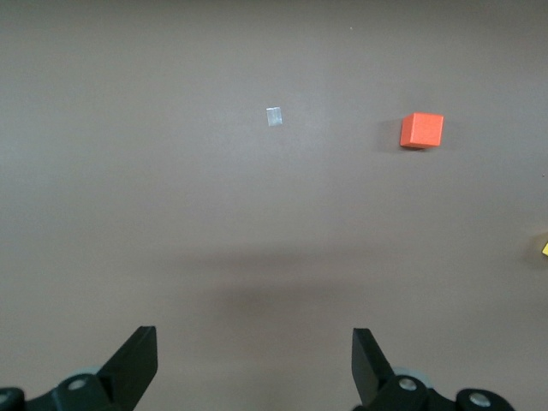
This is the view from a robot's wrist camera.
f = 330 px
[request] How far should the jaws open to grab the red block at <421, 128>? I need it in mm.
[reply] About 61mm.
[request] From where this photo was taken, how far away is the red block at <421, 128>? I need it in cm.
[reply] About 53.7cm.
